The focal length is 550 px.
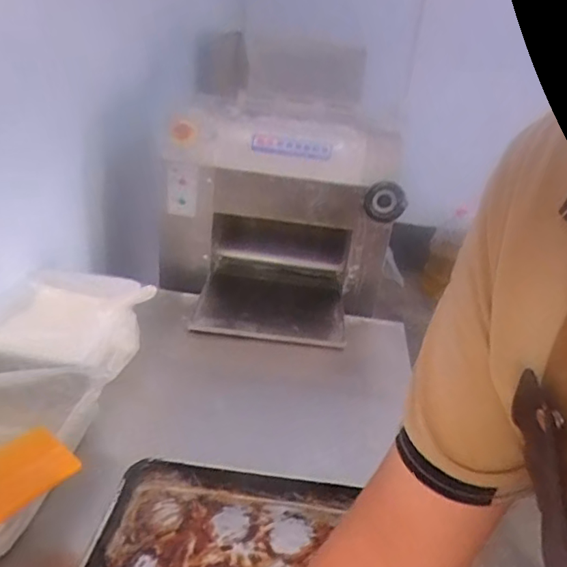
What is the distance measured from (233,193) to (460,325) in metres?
1.056

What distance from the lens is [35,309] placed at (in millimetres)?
1085

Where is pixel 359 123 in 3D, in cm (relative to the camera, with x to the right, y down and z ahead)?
(19.9, -41.6, 142.4)

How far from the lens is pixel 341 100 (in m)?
1.485

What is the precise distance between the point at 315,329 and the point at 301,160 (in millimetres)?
405

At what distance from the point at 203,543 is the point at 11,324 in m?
0.563

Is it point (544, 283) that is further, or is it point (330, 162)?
point (330, 162)

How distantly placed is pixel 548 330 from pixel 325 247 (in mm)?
1321

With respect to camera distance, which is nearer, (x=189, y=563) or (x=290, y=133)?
(x=189, y=563)

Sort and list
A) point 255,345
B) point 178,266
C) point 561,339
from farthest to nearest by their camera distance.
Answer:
point 178,266 → point 255,345 → point 561,339

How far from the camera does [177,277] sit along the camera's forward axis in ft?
4.557

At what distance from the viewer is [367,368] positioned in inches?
49.89

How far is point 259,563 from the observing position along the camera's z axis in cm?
71.2

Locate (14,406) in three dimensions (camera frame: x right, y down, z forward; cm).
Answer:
(-39.5, 18.1, 80.2)

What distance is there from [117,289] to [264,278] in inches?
17.37

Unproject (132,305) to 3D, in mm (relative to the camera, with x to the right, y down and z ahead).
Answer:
(-299, 44, 1078)

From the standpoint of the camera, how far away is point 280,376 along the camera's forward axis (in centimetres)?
121.1

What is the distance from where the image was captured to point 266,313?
1333mm

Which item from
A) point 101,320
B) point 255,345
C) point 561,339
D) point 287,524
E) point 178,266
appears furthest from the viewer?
point 178,266

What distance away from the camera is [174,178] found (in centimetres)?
127.7

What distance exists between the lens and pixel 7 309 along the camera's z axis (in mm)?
1073

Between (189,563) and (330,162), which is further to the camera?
(330,162)

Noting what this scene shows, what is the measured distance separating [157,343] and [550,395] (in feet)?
3.230
